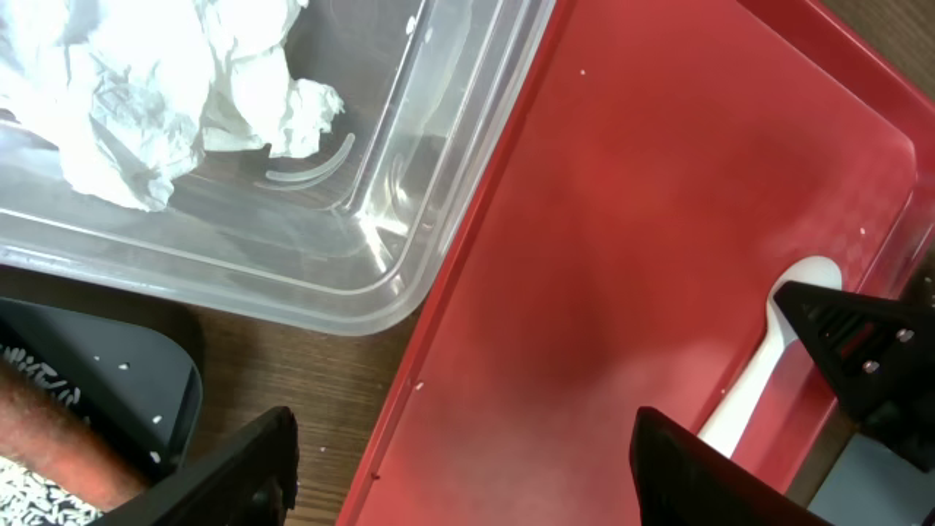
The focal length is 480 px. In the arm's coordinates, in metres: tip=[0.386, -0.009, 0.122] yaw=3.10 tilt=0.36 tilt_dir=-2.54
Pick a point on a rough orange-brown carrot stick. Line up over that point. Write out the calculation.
Rough orange-brown carrot stick: pixel (50, 443)
Going straight down, the gripper lands at: (383, 269)
Offset right in the image ≈ -0.131 m
Offset up in the image ≈ -0.056 m
Image right, in the arm's axes = (cos(yaw), sin(yaw)) = (cos(3.10), sin(3.10)) = (-0.999, 0.042)
Image up, in the arm's axes = (-sin(yaw), cos(yaw)) = (-0.042, -0.999)
Move = offset right × image right + offset up × image up = -0.131 × (-0.999, 0.042) + (-0.056) × (-0.042, -0.999) = (0.133, 0.050) m
Target = tip + move = (0.386, -0.009) + (0.133, 0.050) = (0.519, 0.041) m
Length of the move = √(0.133² + 0.050²) = 0.142 m
Lined up before moving (within 0.02 m)? 0.142 ≥ 0.02, so no
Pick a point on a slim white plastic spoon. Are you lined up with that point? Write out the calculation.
Slim white plastic spoon: pixel (815, 271)
Going straight down, the gripper lands at: (383, 269)
Offset right in the image ≈ 0.272 m
Offset up in the image ≈ -0.018 m
Image right, in the arm's axes = (cos(yaw), sin(yaw)) = (cos(3.10), sin(3.10)) = (-0.999, 0.042)
Image up, in the arm's axes = (-sin(yaw), cos(yaw)) = (-0.042, -0.999)
Move = offset right × image right + offset up × image up = 0.272 × (-0.999, 0.042) + (-0.018) × (-0.042, -0.999) = (-0.271, 0.029) m
Target = tip + move = (0.386, -0.009) + (-0.271, 0.029) = (0.115, 0.020) m
Length of the move = √((-0.271)² + 0.029²) = 0.273 m
Lined up (within 0.02 m)? 0.273 ≥ 0.02, so no
